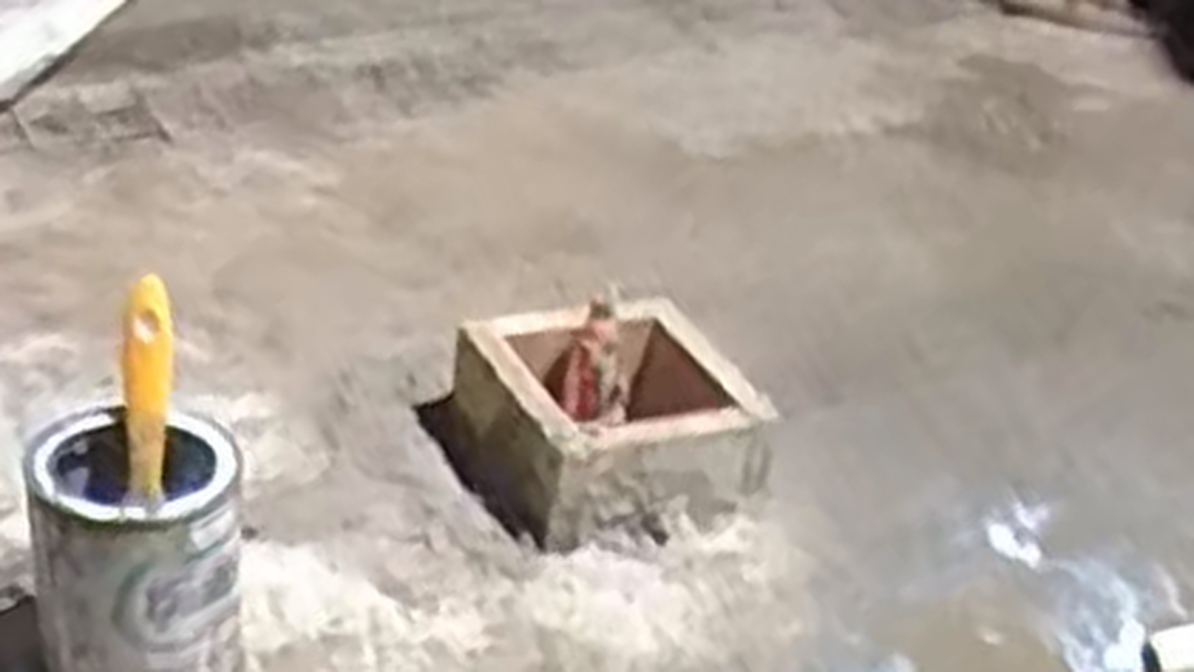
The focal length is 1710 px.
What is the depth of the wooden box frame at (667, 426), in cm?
106.9
